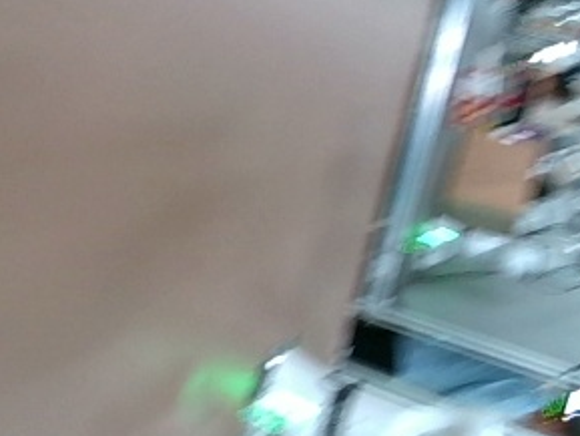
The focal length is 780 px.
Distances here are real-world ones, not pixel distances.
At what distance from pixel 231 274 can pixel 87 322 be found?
35.9 centimetres

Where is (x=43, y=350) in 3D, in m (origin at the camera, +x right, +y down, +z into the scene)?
(-0.198, 0.106, 0.611)

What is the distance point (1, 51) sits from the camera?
1.484 ft

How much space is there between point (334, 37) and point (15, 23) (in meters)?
0.745

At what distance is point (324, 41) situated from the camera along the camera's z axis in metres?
1.106

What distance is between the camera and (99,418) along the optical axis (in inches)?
29.84

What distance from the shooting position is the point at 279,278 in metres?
1.261

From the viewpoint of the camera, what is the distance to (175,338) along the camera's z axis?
2.918 ft

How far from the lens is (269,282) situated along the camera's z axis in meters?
1.211

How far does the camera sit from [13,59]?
0.467m

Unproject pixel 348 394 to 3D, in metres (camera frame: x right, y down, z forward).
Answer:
(0.101, 0.320, 1.469)

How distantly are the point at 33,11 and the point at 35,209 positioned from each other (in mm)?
146

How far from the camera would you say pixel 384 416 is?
1.453 m

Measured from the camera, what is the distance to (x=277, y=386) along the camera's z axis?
56.45 inches

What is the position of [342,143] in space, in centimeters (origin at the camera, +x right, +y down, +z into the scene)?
(8.9, -13.4, 140.5)
